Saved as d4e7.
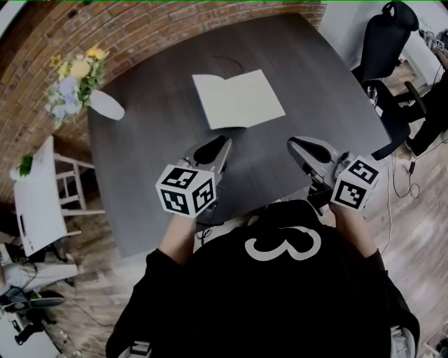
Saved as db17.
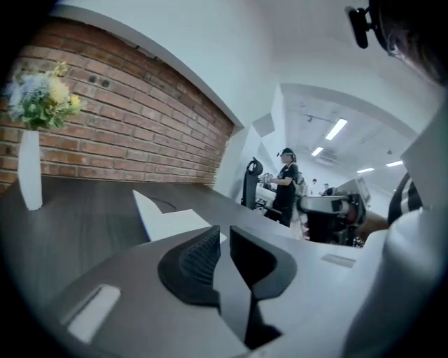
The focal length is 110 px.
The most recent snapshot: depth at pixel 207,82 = 487 mm
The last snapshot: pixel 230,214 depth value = 564 mm
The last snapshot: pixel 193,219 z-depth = 395 mm
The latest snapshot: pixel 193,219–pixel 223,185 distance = 718 mm
